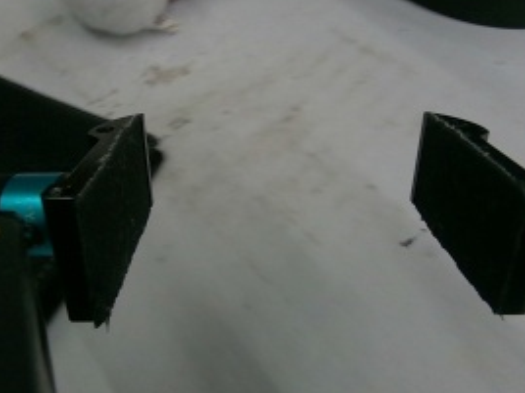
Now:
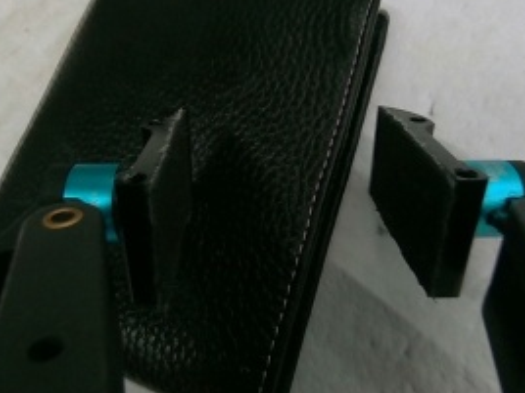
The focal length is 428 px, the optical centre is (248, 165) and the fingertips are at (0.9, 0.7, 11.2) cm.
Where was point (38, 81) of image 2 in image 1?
[241, 163]
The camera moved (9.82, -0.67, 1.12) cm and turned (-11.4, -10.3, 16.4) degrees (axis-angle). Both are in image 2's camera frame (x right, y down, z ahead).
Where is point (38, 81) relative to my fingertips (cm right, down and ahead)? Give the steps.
Match in image 1: (241, 163)
Lens distortion: small
Corrected for the turn = (241, 163) rotated by (11.4, 10.3, -16.4) degrees = (306, 68)
Parallax in x = 306 - 38 = 268 px
Pixels from centre = 306 - 248 = 58 px
Depth = (focal length × move right - pixels from centre × move ahead) / parallax = (428 × 9.82 - 58 × 1.12) / 268 = (4202.96 - 64.96) / 268 = 4138 / 268 = 15.4 cm
Right of the camera = (x - centre x) × depth / focal length = (38 - 248) × 15.4 / 428 = -7.6 cm
Down from the camera = (y - centre y) × depth / focal length = (81 - 165) × 15.4 / 428 = -3.0 cm
Offset = (right, down, depth) - fingertips = (-7.6, -3.0, 15.4) - (0.9, 0.7, 11.2) = (-8.5, -3.7, 4.2) cm
If I closed now, would that point be between the fingertips? no
